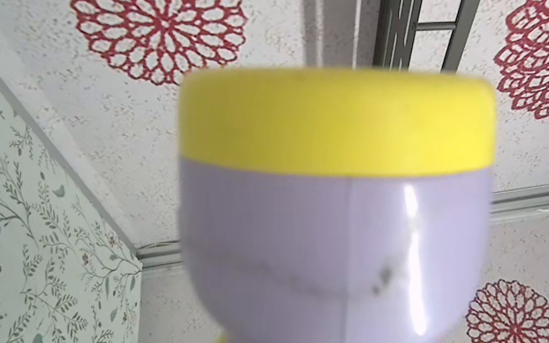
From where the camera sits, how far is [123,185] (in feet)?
2.27

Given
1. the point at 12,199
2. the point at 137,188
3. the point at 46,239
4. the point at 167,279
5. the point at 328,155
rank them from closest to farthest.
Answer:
the point at 328,155
the point at 12,199
the point at 46,239
the point at 137,188
the point at 167,279

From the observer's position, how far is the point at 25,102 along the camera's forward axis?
51.4 centimetres

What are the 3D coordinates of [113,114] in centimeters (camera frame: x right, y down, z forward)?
(-18.8, -6.3, 57.5)

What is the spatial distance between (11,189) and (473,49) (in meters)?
0.52

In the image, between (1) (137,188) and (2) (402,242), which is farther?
(1) (137,188)

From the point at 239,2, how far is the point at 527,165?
1.922 ft

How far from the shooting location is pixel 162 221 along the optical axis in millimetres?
783

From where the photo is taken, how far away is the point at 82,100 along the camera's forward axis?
550 millimetres

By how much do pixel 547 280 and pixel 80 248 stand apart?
76.8 centimetres

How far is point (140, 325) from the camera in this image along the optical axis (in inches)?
32.14

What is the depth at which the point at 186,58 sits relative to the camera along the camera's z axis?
0.52 m

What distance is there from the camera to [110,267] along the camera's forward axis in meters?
0.67

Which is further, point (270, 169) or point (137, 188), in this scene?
point (137, 188)

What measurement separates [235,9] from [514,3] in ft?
1.01

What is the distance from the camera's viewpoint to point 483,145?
6.2cm

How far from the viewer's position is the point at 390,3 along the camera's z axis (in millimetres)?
422

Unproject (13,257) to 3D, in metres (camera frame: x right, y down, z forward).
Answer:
(-0.238, 0.075, 0.454)

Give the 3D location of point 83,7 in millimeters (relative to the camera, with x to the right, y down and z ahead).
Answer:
(-175, -144, 456)

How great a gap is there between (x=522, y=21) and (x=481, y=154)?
53.9 centimetres

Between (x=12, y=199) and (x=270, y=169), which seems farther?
(x=12, y=199)

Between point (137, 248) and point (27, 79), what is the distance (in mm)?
389

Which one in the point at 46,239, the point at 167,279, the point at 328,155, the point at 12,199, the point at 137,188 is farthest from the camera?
the point at 167,279
